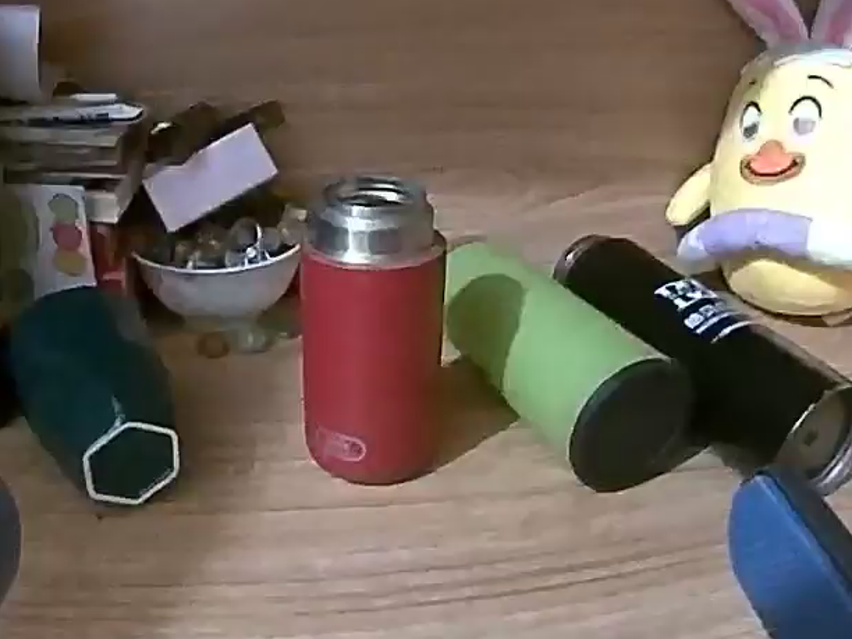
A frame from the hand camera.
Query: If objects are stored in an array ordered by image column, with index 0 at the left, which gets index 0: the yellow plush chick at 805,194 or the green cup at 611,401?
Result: the green cup
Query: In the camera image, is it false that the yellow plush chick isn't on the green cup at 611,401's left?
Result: no
